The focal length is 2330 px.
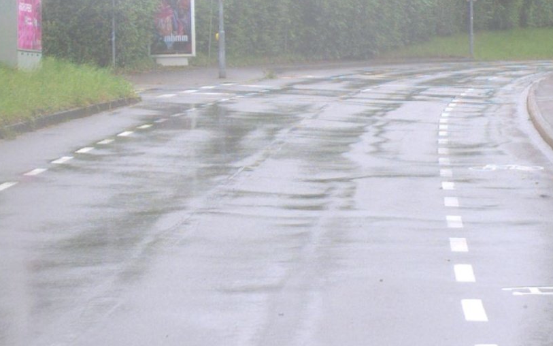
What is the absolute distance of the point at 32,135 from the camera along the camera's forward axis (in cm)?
3084

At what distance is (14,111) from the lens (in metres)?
31.1

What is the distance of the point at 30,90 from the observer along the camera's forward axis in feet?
113

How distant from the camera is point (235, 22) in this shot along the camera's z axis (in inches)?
2797

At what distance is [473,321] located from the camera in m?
12.8

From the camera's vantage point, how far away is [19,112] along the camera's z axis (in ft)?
103

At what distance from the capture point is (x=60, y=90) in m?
36.2

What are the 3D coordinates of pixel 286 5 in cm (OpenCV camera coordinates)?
(33, -550, 7688)

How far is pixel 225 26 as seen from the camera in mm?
70083

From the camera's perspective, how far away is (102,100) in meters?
37.8
